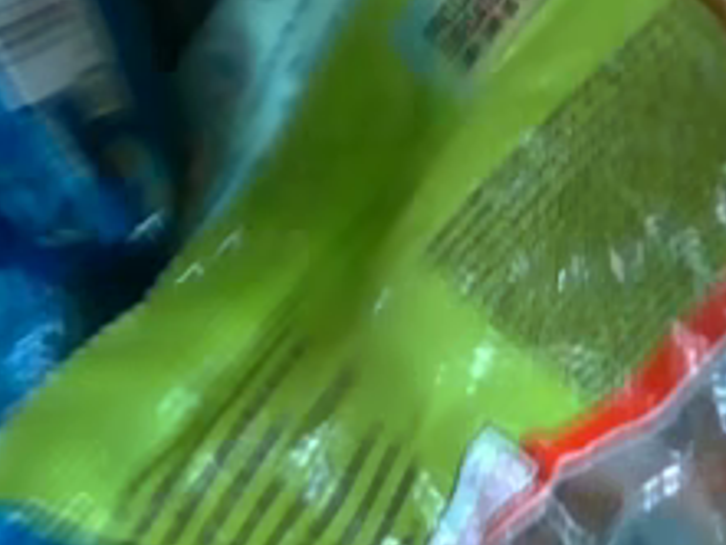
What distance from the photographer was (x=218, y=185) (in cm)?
21.0

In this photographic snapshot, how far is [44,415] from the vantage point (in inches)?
7.84

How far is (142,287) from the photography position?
208 millimetres

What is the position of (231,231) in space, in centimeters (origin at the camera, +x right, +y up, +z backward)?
(-2.2, 0.7, -20.5)

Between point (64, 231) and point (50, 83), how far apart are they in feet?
0.080

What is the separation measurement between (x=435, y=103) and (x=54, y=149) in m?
0.065

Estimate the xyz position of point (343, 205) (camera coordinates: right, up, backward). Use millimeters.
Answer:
(-3, 12, -206)

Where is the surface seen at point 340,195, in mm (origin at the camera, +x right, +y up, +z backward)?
(-3, 14, -206)

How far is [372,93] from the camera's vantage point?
8.15 inches

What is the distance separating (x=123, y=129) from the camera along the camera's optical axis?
20.7 cm

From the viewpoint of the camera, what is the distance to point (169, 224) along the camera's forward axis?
0.211 m

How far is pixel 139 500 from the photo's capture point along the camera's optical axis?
0.200 metres

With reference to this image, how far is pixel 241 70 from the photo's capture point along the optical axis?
20.8cm

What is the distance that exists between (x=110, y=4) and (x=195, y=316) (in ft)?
0.200

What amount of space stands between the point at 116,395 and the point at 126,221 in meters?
0.031

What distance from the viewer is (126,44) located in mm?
216

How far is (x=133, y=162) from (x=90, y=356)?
0.115 feet
